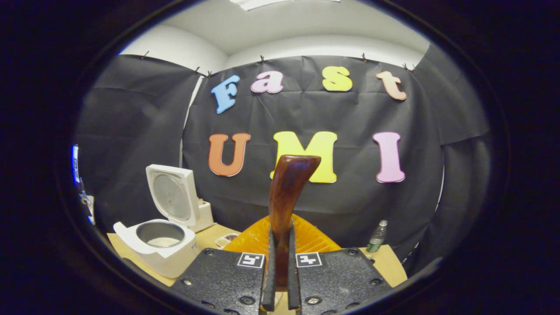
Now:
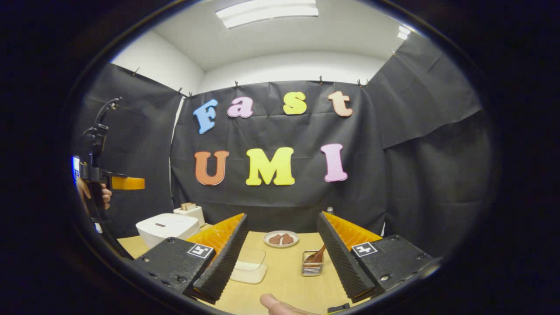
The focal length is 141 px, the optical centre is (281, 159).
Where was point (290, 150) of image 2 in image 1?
[333, 136]
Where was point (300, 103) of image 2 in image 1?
[344, 78]
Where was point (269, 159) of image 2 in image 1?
[304, 146]
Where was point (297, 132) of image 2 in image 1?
[342, 113]
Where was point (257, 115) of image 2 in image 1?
[288, 91]
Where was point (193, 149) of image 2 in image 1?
[208, 132]
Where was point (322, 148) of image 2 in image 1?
[374, 137]
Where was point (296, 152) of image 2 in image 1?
[340, 139]
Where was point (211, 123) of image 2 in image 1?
[232, 101]
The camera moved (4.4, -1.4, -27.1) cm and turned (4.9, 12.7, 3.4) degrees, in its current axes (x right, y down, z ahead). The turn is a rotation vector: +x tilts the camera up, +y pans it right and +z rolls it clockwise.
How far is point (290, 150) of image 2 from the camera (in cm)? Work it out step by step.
Match in image 1: (333, 136)
Lens distortion: small
With the camera's turn undone = (333, 136) rotated by (-4.9, -12.7, -3.4) degrees = (298, 147)
Disparity in x = 298 - 290 = 8 px, too small to triangulate
Estimated depth: about 104.7 cm
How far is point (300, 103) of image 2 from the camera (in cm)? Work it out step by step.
Match in image 1: (344, 78)
Lens distortion: too large to triangulate
Estimated depth: about 114.2 cm
